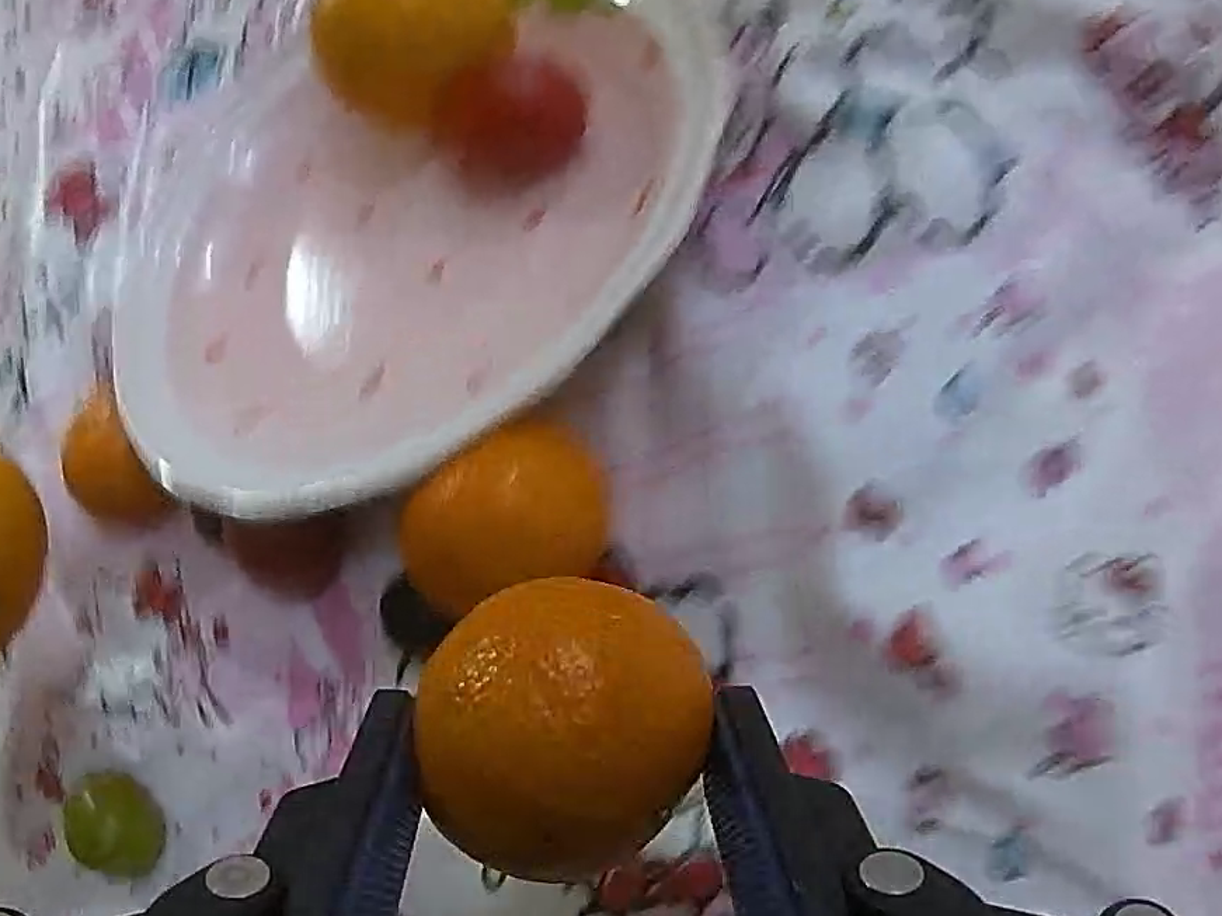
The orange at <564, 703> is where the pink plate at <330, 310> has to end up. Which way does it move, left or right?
Right
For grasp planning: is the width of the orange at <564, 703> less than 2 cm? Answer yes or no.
No
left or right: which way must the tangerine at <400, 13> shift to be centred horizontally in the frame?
Right
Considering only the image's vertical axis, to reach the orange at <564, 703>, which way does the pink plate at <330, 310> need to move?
Down
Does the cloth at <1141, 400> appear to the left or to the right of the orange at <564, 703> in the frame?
Right
